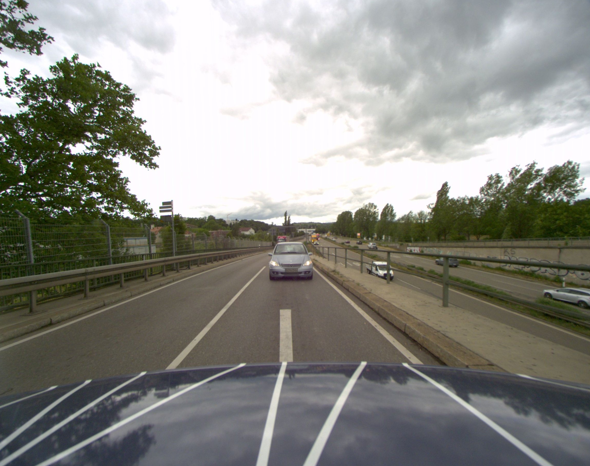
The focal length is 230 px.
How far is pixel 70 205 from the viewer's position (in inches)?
330

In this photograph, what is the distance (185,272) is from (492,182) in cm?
7136

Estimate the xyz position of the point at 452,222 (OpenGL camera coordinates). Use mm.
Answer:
(38247, 2247, -59476)

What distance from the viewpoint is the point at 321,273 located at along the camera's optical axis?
12.5 meters

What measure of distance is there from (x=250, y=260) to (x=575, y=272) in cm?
3849

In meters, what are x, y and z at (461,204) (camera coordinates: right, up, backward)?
(41.42, 6.95, -61.44)

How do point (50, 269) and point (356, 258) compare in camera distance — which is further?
point (356, 258)

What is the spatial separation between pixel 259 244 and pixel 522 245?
46896mm

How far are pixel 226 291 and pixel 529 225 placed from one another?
228ft

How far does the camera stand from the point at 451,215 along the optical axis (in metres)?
58.7

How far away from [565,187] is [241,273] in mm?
64797

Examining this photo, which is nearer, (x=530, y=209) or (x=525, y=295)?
(x=525, y=295)

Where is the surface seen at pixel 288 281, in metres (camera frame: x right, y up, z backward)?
(-0.33, -2.04, -9.75)

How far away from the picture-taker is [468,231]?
60665 mm

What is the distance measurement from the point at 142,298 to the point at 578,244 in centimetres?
5244

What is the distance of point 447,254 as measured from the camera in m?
52.9

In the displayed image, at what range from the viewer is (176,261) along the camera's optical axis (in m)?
11.0

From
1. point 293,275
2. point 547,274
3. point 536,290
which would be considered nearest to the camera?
point 293,275

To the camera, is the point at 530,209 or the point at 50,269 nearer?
the point at 50,269

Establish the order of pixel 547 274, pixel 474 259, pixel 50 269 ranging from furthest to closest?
1. pixel 474 259
2. pixel 547 274
3. pixel 50 269

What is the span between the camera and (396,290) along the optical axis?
677cm

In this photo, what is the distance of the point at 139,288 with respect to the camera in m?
7.88

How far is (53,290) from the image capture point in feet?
16.2
